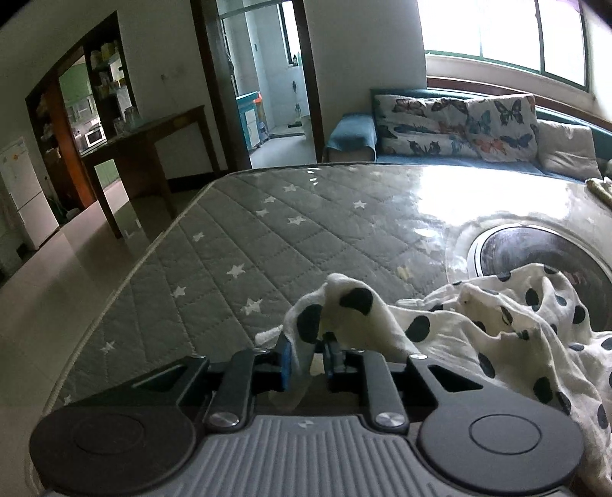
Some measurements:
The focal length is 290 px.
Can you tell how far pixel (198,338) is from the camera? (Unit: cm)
26.6cm
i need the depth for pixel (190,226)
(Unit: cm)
45.6cm
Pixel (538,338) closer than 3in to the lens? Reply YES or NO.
NO
